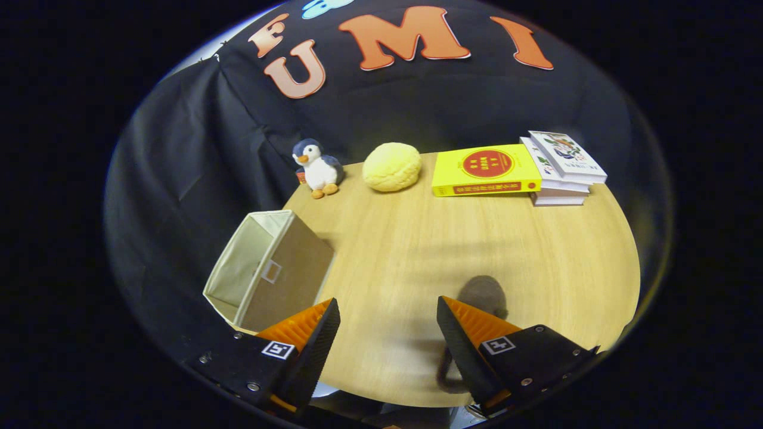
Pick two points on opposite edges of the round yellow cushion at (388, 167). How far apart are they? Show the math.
Physical size ≈ 15.3 cm
Opposite edges: (362, 167), (420, 167)
Size in the image = 420 - 362 = 58 px
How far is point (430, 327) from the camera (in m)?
0.279
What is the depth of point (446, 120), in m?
0.554
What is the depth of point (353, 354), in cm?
28.6
